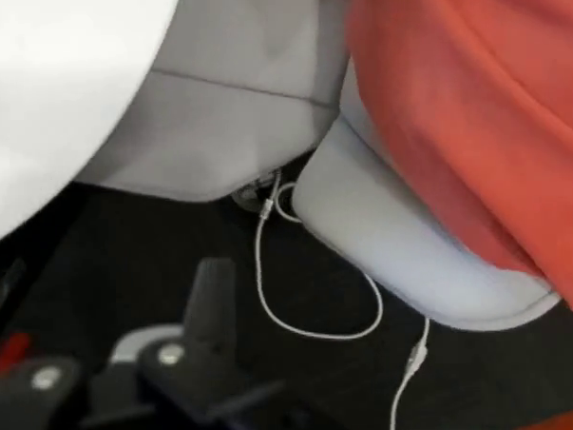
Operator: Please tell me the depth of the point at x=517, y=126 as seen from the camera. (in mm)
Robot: About 461 millimeters from the camera.
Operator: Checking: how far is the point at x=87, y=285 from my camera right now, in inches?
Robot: 64.6 inches.
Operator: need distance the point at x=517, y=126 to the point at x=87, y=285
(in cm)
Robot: I'd say 135.2 centimeters.
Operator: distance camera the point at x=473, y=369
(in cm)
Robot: Looks like 170.5 centimeters.
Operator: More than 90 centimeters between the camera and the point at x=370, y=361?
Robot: Yes.
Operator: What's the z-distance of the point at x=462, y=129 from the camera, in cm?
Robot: Depth: 49.6 centimeters.
